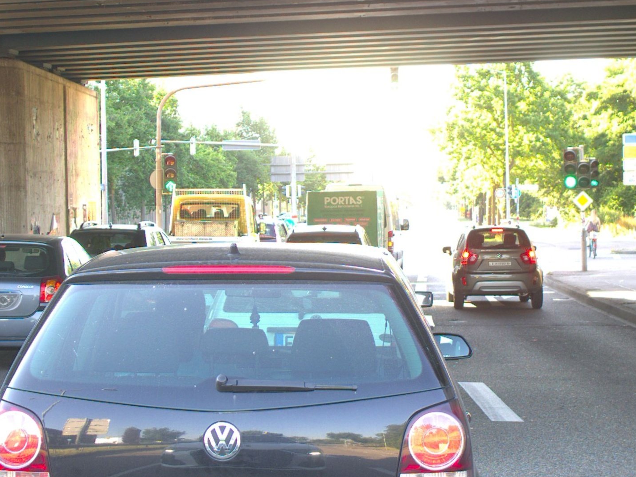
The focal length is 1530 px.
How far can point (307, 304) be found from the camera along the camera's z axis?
4.66m

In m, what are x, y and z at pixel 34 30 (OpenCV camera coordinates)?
(-5.19, -3.80, 27.89)

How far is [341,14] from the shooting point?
1048 inches

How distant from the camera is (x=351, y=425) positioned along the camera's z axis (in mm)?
4419

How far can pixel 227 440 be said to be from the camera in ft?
14.4

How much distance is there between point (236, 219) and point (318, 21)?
767 cm

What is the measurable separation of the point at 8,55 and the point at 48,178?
2.63 meters

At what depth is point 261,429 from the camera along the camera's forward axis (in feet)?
14.5

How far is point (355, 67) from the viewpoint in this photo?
36.4m

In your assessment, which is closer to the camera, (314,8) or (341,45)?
(314,8)

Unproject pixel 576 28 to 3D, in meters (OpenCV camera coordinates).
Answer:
(4.94, -4.00, 29.39)

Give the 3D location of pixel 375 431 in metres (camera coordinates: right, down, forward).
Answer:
(0.17, 0.55, 4.43)

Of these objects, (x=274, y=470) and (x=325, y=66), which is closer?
(x=274, y=470)

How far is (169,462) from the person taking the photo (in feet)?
14.4

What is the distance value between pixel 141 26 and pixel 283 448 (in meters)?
24.0

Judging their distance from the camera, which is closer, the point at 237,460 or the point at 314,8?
the point at 237,460

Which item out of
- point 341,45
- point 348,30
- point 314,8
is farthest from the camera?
point 341,45

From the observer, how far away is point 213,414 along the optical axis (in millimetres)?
4380

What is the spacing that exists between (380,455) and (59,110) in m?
28.8

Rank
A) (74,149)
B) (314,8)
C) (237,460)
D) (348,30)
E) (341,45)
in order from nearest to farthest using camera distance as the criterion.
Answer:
(237,460)
(314,8)
(348,30)
(341,45)
(74,149)

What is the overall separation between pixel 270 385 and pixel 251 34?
25834 mm

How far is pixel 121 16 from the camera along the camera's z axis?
2638 centimetres

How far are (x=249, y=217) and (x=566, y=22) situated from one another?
34.2 feet
